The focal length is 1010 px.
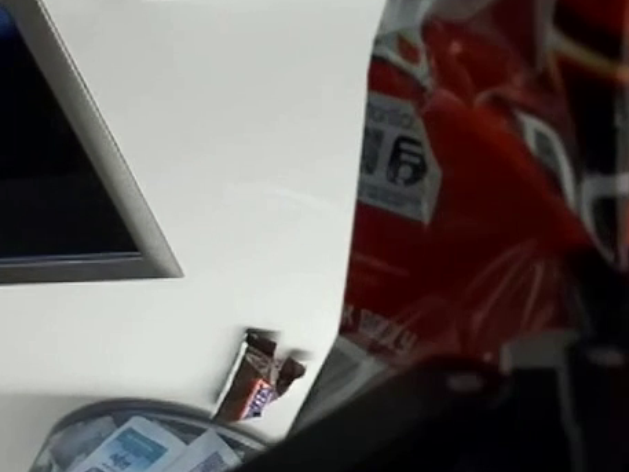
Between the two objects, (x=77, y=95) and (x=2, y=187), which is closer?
(x=77, y=95)

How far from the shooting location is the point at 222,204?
0.514m

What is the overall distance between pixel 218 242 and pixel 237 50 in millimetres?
124

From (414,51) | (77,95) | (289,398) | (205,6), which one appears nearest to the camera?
(414,51)

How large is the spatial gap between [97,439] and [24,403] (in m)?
0.078

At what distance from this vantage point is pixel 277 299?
553 mm

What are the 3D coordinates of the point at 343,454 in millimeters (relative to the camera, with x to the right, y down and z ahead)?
(3, 23, 107)

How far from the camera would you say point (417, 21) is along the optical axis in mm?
160

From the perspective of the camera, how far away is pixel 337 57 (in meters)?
0.435

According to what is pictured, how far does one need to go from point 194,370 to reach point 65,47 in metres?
0.225

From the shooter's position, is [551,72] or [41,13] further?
[41,13]

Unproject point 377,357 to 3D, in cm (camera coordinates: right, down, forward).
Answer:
(1.1, 2.1, 17.3)

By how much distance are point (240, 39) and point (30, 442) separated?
397 mm

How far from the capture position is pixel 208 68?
45.7 cm

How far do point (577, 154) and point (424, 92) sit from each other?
29mm

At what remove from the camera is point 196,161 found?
49.9 centimetres

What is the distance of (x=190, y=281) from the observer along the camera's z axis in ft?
1.842

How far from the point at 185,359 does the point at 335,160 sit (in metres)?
0.195

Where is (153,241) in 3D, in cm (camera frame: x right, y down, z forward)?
(-8.4, 0.3, 54.6)

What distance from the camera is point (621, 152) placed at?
0.140 m

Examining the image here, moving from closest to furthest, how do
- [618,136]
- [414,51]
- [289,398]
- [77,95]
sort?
1. [618,136]
2. [414,51]
3. [77,95]
4. [289,398]

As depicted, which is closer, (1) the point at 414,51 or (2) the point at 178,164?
(1) the point at 414,51

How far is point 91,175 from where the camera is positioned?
523 millimetres
